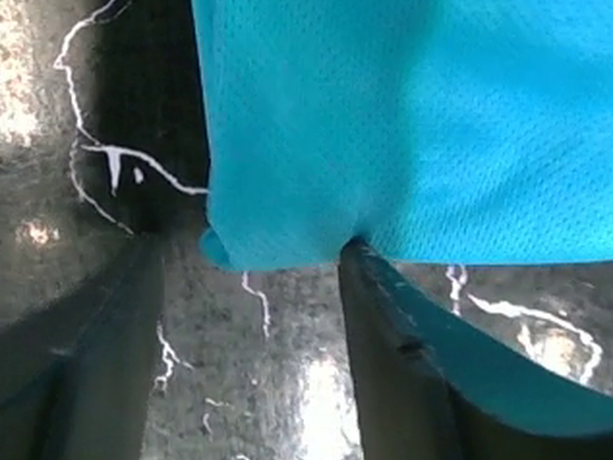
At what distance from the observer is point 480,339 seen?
0.10 meters

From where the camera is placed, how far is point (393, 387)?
101 millimetres

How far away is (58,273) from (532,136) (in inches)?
3.72

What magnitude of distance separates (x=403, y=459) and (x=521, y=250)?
65 millimetres

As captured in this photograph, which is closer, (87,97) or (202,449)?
(87,97)

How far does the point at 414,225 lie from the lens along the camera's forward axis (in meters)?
0.14

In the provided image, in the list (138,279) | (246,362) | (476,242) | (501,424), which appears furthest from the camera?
(246,362)

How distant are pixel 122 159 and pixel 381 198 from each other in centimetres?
4.9

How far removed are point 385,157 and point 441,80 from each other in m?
0.02

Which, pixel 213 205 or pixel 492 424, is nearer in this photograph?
pixel 492 424

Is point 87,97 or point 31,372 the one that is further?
point 87,97

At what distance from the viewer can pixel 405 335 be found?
9.8cm

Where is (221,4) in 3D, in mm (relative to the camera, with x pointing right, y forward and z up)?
(-14, 118, 36)

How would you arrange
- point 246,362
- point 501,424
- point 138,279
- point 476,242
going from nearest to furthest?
1. point 501,424
2. point 138,279
3. point 476,242
4. point 246,362

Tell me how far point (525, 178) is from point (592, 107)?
0.055ft

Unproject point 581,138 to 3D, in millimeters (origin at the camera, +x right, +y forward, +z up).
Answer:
(48, 134, 16)

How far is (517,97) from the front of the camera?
130 millimetres

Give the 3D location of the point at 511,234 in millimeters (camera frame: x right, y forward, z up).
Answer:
(38, 144, -1)

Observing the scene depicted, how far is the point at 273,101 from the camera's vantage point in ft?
0.41

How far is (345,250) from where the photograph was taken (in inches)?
5.77

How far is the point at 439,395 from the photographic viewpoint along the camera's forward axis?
7.9 centimetres

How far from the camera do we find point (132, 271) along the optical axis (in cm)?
12.1

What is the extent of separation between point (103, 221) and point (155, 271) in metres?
0.01
